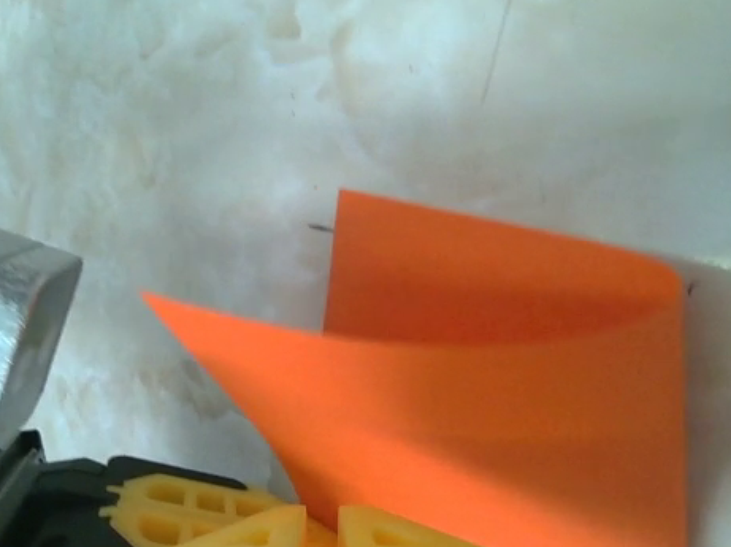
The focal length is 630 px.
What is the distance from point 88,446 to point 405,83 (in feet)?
0.772

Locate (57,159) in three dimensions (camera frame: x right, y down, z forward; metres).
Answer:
(-0.142, -0.053, 0.279)

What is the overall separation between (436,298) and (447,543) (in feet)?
0.224

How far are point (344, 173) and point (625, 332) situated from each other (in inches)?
3.00

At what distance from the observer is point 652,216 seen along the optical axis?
0.356 feet

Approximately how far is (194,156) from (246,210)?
33mm

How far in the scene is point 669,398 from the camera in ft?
0.347

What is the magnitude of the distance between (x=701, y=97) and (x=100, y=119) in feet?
0.711

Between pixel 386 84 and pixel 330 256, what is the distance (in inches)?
1.74

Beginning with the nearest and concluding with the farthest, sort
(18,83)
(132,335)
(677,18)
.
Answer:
(677,18)
(132,335)
(18,83)

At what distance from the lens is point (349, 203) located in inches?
6.11

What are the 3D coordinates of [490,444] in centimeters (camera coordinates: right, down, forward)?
(2.6, 3.5, 12.9)

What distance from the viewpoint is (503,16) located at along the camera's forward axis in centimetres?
12.4

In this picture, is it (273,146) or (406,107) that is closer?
(406,107)

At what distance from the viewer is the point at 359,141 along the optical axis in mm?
152

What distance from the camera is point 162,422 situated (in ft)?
0.757

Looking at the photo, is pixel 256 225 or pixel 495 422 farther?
pixel 256 225

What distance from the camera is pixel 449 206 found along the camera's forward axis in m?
0.136

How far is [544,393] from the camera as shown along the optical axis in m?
0.121

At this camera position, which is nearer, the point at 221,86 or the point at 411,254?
the point at 411,254

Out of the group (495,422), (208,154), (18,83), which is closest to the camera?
(495,422)

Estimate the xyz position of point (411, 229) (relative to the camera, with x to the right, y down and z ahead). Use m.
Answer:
(0.010, -0.010, 0.142)

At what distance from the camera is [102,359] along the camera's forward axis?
26.3 cm
